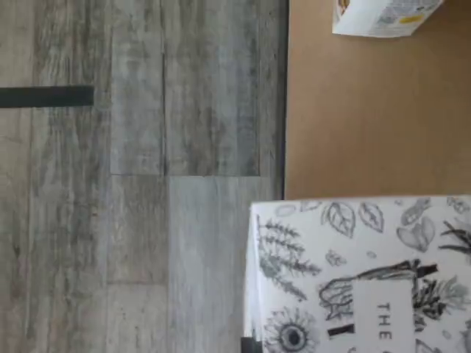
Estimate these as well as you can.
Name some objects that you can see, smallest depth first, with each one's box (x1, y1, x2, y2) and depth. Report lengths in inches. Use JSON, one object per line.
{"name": "white food carton", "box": [333, 0, 442, 38], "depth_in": 11.5}
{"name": "black metal bar", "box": [0, 85, 94, 108], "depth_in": 15.9}

